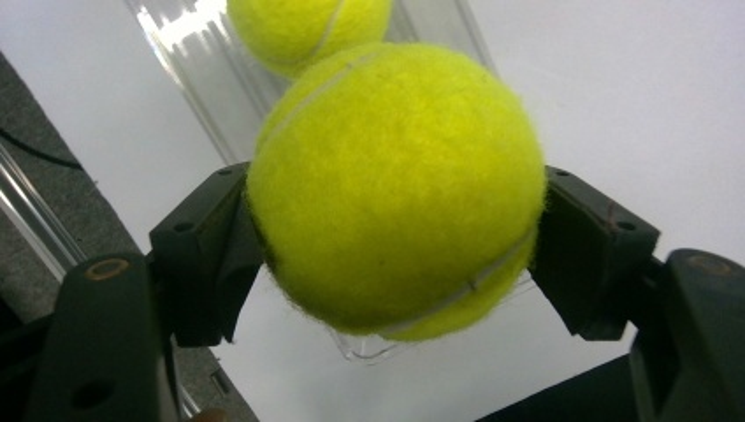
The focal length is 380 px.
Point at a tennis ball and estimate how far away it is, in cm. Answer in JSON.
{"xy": [294, 30], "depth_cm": 14.3}
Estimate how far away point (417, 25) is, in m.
0.196
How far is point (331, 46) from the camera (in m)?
0.149
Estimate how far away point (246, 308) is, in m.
0.230
